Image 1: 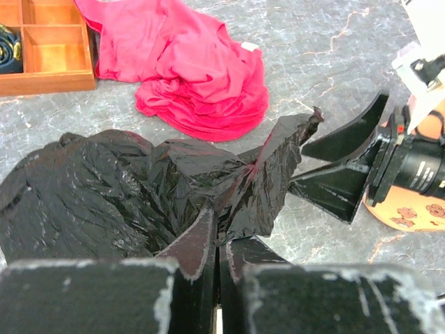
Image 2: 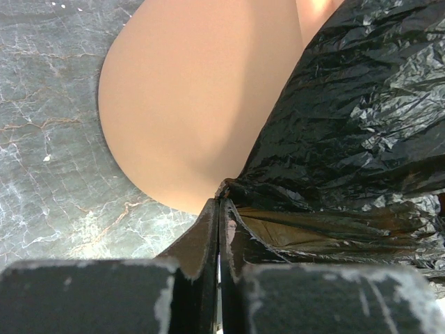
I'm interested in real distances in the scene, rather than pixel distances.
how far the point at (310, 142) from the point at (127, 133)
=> About 144 millimeters apart.
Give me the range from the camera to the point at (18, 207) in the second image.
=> Estimated at 229 millimeters.
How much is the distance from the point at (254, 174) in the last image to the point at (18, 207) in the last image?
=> Best guess: 192 millimeters.
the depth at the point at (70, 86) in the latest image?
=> It's roughly 258 millimeters from the lens.
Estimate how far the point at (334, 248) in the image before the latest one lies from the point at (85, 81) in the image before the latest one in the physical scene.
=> That's roughly 497 millimeters.
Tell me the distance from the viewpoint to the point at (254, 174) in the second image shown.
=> I'd say 149 millimeters.
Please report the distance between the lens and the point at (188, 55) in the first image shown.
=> Around 499 millimeters.
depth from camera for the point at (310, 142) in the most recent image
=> 138 millimeters or so.
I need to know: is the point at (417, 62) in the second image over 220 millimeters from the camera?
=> nope
